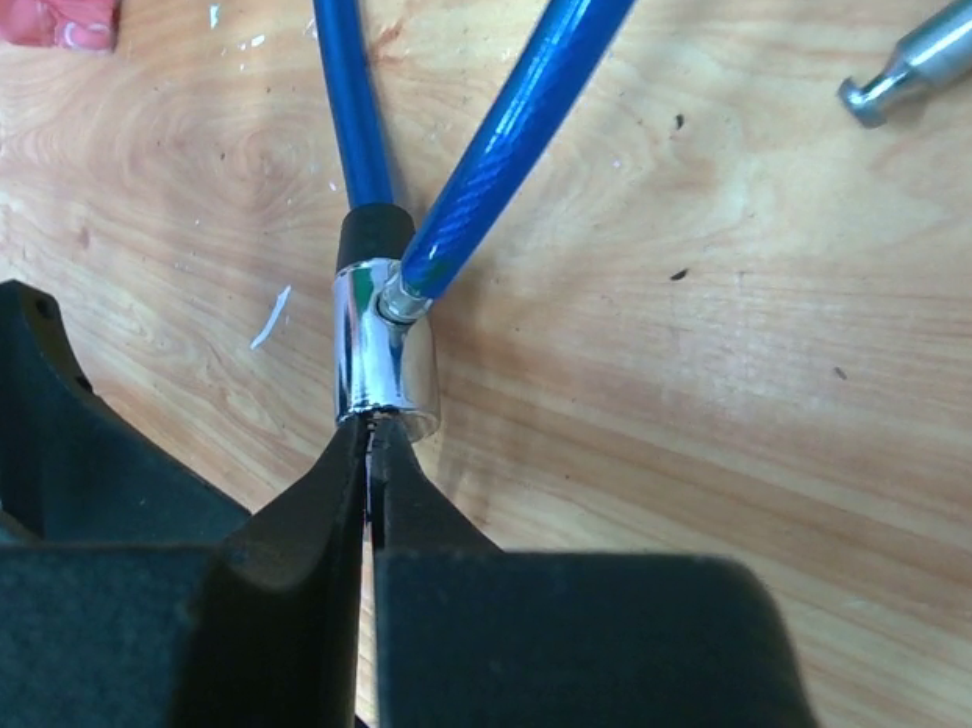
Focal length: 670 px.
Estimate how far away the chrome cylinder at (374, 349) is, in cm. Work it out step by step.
True size ≈ 2.3 cm
Opposite edges: (335, 351), (433, 348)
Apparent size = √((433 − 335)² + (351 − 348)²) = 98 px
Depth = focal length × true size / apparent size = 670 × 2.3 / 98 = 15.7 cm
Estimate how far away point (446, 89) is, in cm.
18.4
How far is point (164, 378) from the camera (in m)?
0.313
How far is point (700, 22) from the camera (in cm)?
13.3
